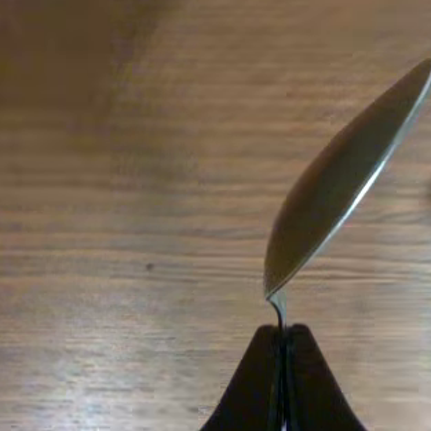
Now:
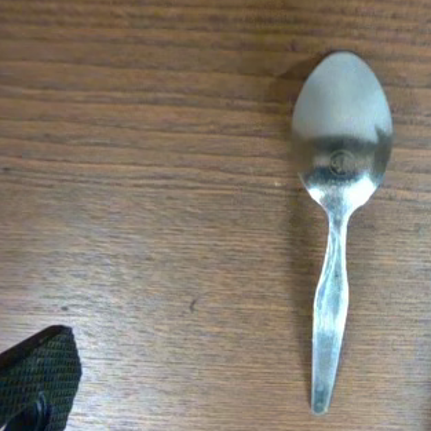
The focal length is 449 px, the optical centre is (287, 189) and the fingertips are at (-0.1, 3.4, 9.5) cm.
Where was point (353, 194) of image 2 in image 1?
out of view
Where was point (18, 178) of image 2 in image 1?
[161, 274]
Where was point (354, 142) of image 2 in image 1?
out of view
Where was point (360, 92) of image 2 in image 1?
out of view
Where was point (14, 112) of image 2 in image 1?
[166, 207]
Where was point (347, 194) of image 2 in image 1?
out of view
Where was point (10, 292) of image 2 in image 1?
[134, 395]
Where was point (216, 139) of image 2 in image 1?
[379, 228]
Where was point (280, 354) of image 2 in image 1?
out of view
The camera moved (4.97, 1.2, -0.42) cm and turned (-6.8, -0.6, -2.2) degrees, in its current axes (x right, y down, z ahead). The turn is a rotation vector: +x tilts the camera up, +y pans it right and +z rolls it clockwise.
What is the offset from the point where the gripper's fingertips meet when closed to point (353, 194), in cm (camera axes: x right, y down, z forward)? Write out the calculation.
Match in image 1: out of view, so can't triangulate
Depth ≈ 13.1 cm
Right of the camera = (x − centre x) × depth / focal length = (353 − 287) × 13.1 / 449 = 1.9 cm
Down from the camera = (y − centre y) × depth / focal length = (194 − 189) × 13.1 / 449 = 0.1 cm
From the fingertips = (right, down, depth) − fingertips = (1.9, 0.1, 13.1) − (-0.1, 3.4, 9.5) = (2.0, -3.3, 3.6) cm
Between the fingers? no
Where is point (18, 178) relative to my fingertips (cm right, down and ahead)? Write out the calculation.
Match in image 1: (161, 274)
Lens distortion: small
Without the rotation = (161, 274) rotated by (6.8, 0.6, 2.2) degrees = (166, 215)
Shift in x = 166 − 18 = 148 px
Pixels from centre = 166 − 287 = -121 px
Depth = (focal length × move right − pixels from centre × move ahead) / shift = (449 × 4.97 − (-121) × (-0.42)) / 148 = (2231.53 − 50.82) / 148 = 2180.71 / 148 = 14.7 cm
Right of the camera = (x − centre x) × depth / focal length = (18 − 287) × 14.7 / 449 = -8.8 cm
Down from the camera = (y − centre y) × depth / focal length = (178 − 189) × 14.7 / 449 = -0.4 cm
From the fingertips = (right, down, depth) − fingertips = (-8.8, -0.4, 14.7) − (-0.1, 3.4, 9.5) = (-8.7, -3.8, 5.2) cm
Between the fingers? no
